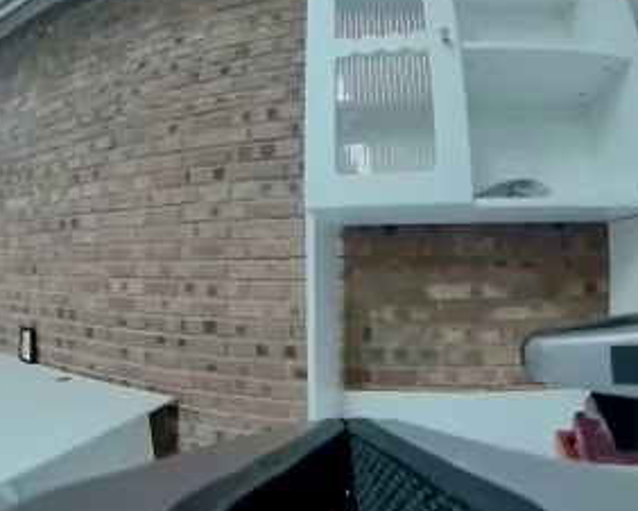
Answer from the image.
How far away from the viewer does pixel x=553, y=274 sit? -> Its depth is about 78 cm.
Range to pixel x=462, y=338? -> It's roughly 83 cm from the lens.
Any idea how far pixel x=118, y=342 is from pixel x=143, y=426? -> It's about 33 cm.
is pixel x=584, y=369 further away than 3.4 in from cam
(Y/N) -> Y
